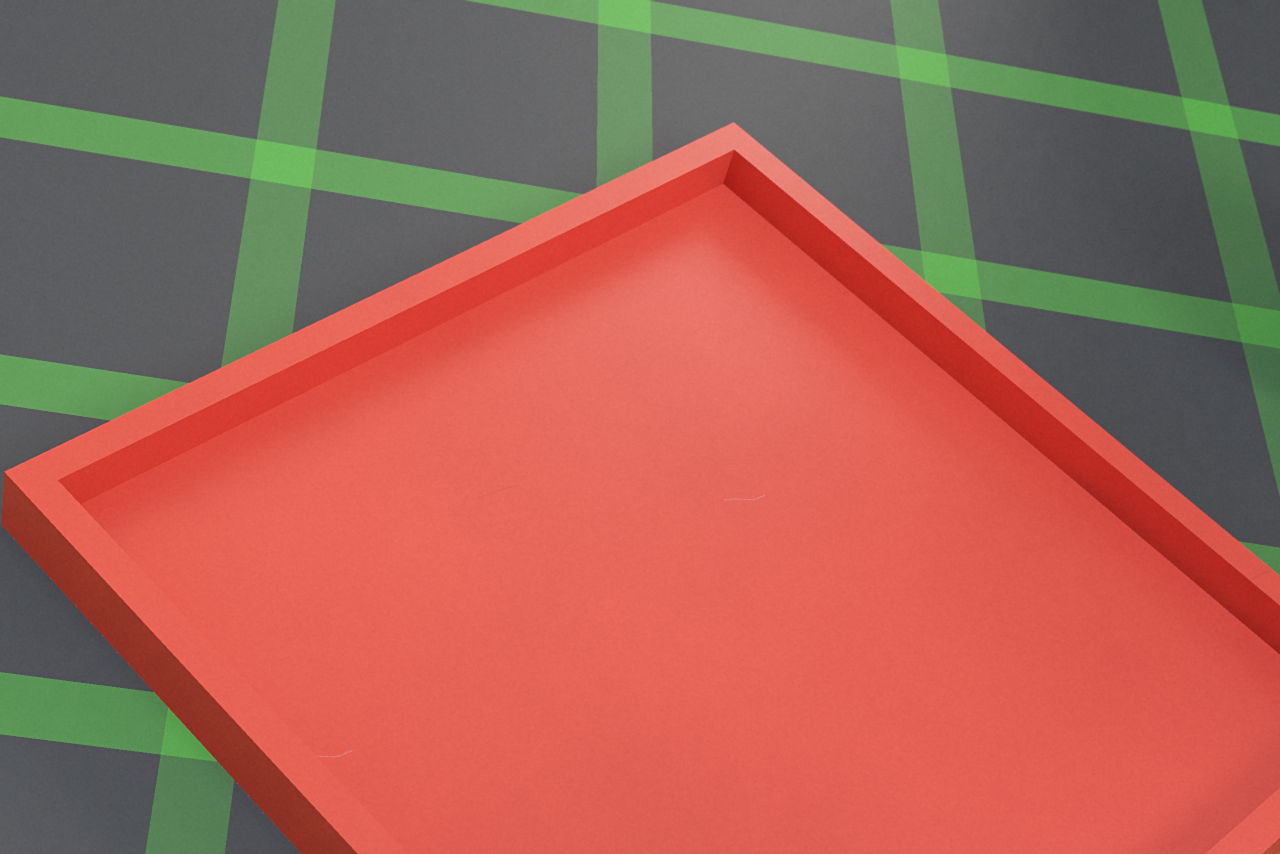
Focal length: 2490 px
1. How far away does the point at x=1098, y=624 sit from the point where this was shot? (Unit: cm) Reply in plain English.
The point at x=1098, y=624 sits about 34.6 centimetres away.
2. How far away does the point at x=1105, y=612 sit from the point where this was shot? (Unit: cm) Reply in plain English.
The point at x=1105, y=612 sits about 34.8 centimetres away.
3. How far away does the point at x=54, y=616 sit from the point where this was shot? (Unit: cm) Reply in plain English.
The point at x=54, y=616 sits about 31.1 centimetres away.
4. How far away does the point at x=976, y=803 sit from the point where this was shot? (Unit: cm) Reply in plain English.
The point at x=976, y=803 sits about 31.9 centimetres away.
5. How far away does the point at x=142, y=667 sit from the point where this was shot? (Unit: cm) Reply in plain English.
The point at x=142, y=667 sits about 30.6 centimetres away.
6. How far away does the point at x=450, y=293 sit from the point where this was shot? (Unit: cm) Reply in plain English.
The point at x=450, y=293 sits about 35.3 centimetres away.
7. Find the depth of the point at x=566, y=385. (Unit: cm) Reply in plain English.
Roughly 35.4 centimetres.
